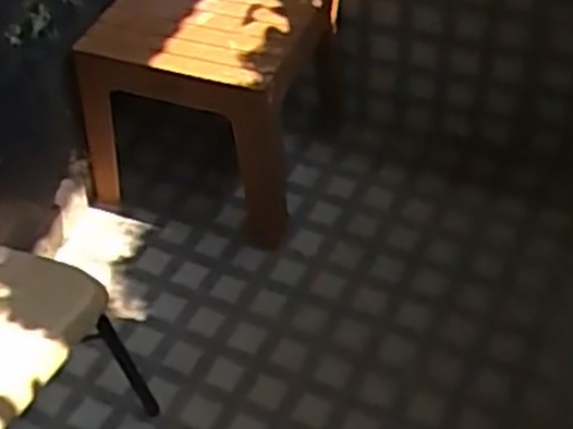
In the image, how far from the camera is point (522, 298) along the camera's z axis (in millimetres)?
1767

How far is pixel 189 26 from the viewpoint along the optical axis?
5.534 feet

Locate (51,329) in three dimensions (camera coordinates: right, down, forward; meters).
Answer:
(-0.331, 0.162, 1.207)

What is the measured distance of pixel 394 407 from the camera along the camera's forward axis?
163.9cm

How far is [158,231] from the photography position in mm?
1900

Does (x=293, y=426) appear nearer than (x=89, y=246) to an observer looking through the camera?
Yes

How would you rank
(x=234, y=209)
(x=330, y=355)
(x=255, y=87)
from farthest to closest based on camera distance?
1. (x=234, y=209)
2. (x=330, y=355)
3. (x=255, y=87)

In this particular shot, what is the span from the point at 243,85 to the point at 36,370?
67.2cm

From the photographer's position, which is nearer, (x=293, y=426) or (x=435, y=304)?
(x=293, y=426)

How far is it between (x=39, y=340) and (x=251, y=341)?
63.1 centimetres

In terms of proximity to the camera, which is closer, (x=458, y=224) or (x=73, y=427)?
(x=73, y=427)

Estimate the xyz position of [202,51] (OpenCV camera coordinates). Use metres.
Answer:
(-0.165, -0.317, 1.669)

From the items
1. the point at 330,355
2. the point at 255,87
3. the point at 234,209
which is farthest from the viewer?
the point at 234,209

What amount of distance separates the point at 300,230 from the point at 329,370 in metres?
0.347

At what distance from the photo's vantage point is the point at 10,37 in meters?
1.524

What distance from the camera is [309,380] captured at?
169.3cm

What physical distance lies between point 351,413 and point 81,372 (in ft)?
1.748

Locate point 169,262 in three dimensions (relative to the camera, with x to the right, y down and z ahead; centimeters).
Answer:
(-25.4, 10.5, 185.9)

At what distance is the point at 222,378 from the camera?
169.8 centimetres

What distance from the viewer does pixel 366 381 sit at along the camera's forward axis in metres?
1.698

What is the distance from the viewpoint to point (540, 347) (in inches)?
66.26

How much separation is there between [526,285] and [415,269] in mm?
236

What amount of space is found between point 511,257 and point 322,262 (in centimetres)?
39.5
